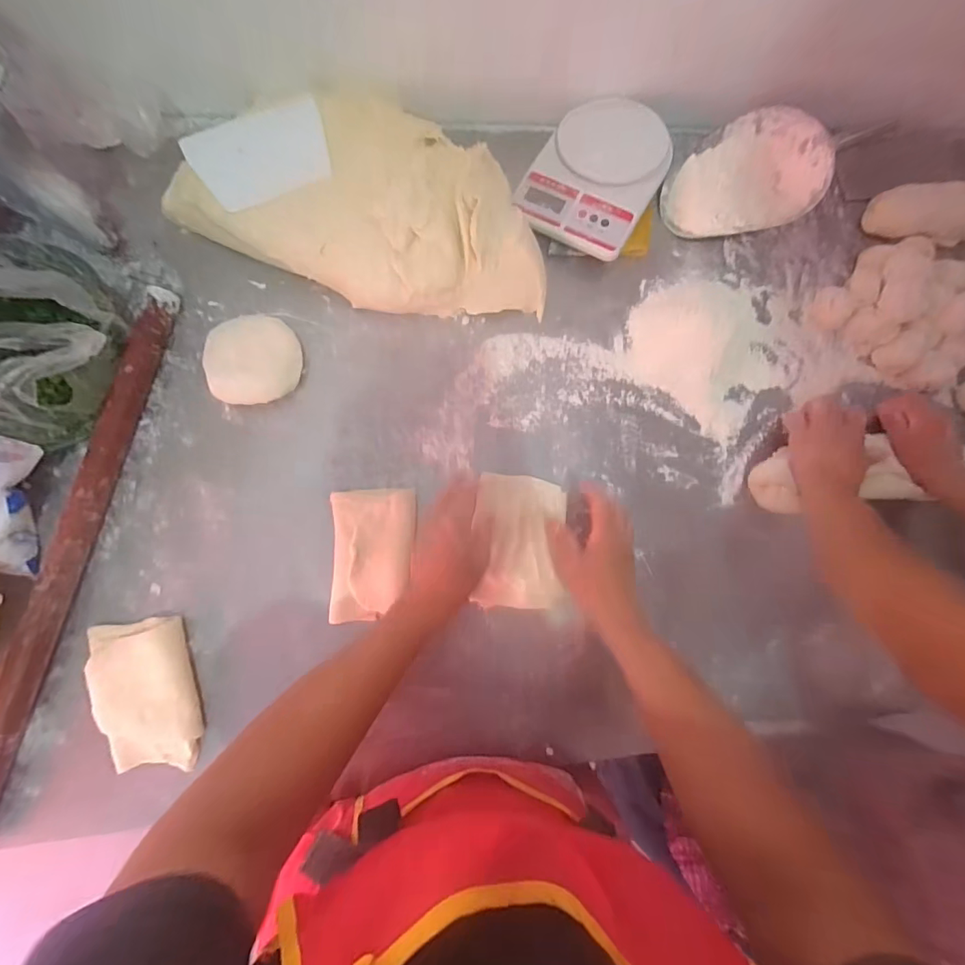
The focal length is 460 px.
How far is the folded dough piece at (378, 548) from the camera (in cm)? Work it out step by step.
Edge pixels: (373, 489), (372, 621)
Real size ≈ 14.2 cm
Size in the image = √((373 - 372)² + (621 - 489)²) = 132 px
Distance from the camera = focal length · real size / size in the image = 460 · 14.2 / 132 = 49.5 cm
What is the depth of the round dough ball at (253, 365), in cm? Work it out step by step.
Edge pixels: (201, 359), (304, 359)
Real size ≈ 11.3 cm
Size in the image = 304 - 201 = 103 px
Distance from the camera = focal length · real size / size in the image = 460 · 11.3 / 103 = 50.5 cm
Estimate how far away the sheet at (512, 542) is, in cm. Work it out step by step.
Edge pixels: (518, 475), (518, 609)
Real size ≈ 14.8 cm
Size in the image = 609 - 475 = 134 px
Distance from the camera = focal length · real size / size in the image = 460 · 14.8 / 134 = 50.8 cm
